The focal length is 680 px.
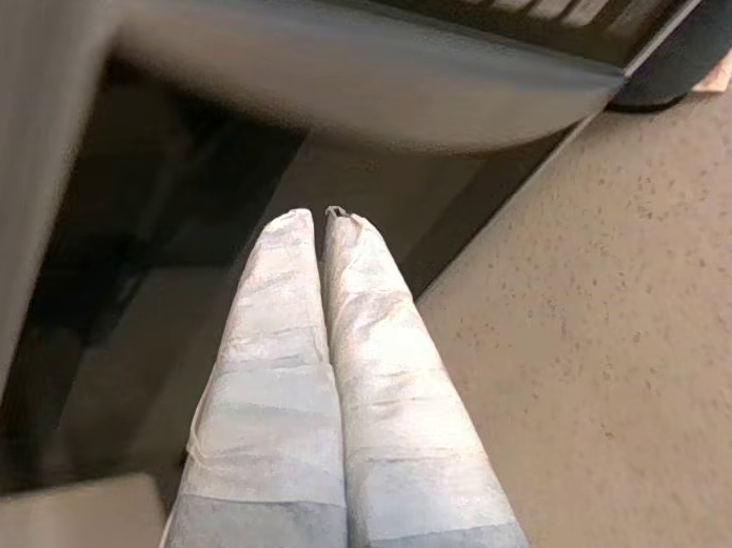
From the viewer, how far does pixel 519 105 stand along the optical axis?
0.301 meters

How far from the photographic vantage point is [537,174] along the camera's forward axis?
386 millimetres

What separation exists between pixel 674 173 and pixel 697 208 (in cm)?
1.9

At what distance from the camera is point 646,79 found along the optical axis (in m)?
0.340

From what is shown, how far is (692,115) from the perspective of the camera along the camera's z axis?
1.092 ft

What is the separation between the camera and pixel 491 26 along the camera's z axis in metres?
0.271

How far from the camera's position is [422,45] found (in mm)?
251

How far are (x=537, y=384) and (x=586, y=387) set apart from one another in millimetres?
28

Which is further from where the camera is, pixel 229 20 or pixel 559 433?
pixel 559 433

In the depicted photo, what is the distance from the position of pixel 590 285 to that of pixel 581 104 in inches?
3.80

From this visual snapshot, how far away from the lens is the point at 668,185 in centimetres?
34.2

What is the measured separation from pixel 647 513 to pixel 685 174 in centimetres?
16.6

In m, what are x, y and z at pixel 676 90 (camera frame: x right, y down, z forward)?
(0.137, -0.083, 0.332)

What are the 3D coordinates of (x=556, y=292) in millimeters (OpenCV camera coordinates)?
(99, 10, 385)

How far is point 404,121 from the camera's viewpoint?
274 mm

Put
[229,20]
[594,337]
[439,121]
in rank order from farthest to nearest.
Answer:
[594,337], [439,121], [229,20]

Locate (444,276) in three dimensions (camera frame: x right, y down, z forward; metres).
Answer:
(0.047, 0.001, 0.439)

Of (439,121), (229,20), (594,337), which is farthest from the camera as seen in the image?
(594,337)

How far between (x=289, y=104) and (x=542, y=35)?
115 mm

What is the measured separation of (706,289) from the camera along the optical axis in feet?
1.093

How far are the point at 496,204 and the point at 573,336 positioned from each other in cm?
8.3

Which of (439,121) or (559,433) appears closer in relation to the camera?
(439,121)

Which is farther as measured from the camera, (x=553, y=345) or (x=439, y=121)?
(x=553, y=345)
